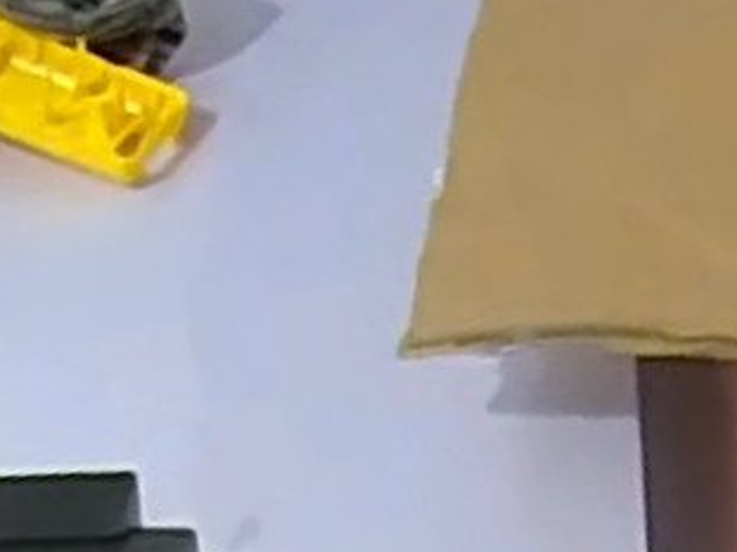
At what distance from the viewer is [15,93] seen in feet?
1.903

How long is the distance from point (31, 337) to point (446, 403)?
0.427 feet

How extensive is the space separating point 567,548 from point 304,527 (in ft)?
0.208

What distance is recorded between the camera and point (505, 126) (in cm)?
46.7

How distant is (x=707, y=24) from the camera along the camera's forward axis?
466 millimetres

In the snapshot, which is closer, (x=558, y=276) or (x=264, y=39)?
(x=558, y=276)

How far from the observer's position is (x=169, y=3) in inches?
23.45

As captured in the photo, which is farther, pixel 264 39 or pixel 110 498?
pixel 264 39

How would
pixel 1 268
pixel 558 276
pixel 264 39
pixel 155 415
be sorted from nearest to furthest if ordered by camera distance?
1. pixel 558 276
2. pixel 155 415
3. pixel 1 268
4. pixel 264 39

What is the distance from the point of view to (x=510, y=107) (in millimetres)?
471

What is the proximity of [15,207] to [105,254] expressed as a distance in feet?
0.129

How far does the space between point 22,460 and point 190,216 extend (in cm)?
12.6

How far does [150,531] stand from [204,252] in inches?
5.29

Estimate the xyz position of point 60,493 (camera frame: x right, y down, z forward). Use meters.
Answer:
(-0.078, 0.055, 0.453)

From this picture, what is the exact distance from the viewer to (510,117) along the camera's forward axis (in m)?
0.468

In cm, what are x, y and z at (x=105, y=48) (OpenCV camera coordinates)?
(-8.9, -7.7, 60.3)

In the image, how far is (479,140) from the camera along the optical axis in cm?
46.8

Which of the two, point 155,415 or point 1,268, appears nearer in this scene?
point 155,415

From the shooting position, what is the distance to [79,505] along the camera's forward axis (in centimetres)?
44.9

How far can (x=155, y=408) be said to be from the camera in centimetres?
48.7

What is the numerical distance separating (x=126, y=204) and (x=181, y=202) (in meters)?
0.017

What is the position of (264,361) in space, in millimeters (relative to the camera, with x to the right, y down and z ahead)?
(-29, 24, 501)

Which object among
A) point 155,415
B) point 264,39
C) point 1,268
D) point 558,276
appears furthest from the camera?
point 264,39
